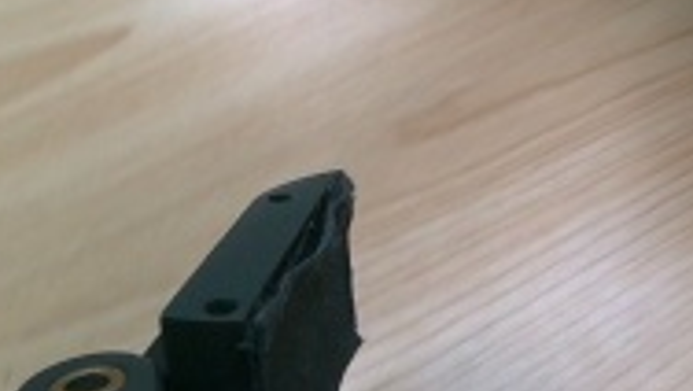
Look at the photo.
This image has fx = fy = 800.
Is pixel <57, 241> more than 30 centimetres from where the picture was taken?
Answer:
no
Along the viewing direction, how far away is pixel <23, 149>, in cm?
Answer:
16.5 centimetres
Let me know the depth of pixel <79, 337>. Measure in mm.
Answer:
142 millimetres
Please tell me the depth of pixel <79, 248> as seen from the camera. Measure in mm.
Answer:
152 millimetres
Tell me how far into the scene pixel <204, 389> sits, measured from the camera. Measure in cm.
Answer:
7.3 centimetres
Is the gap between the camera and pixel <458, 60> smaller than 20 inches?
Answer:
yes
